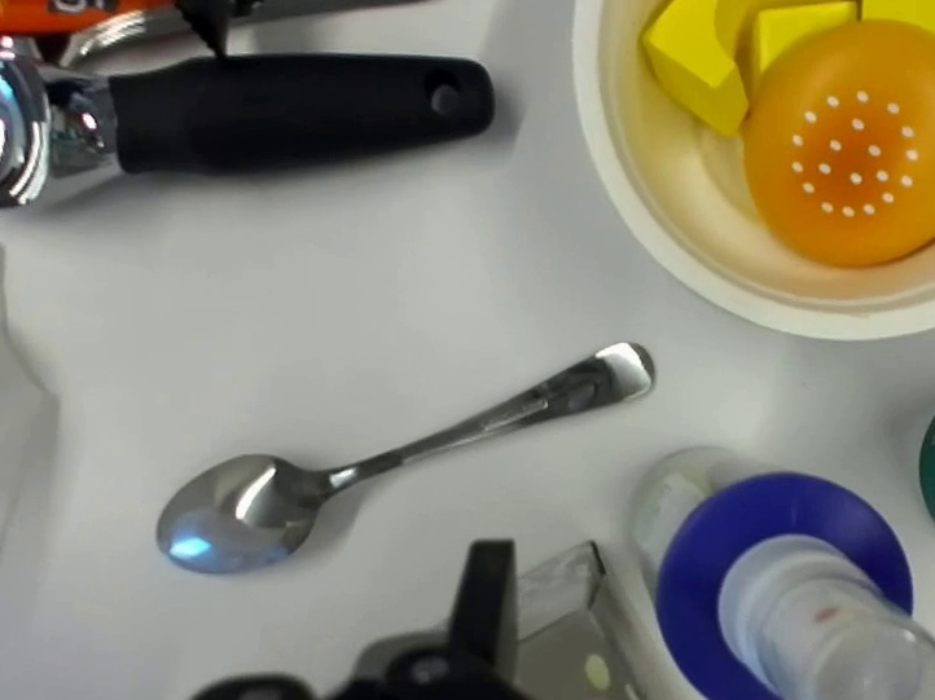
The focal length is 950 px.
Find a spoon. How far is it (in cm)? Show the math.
Position in the image: (236, 522)
Opposite edges: (157, 540), (651, 386)
Apparent span = sqrt((651 - 157)^2 + (540 - 386)^2) = 517 px
Real span ≈ 17.5 cm
Depth = focal length * real span / apparent span = 950 * 17.5 / 517 = 32.2 cm
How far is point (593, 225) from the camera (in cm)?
32.1
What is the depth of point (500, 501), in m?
0.33
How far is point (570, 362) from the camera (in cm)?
32.4
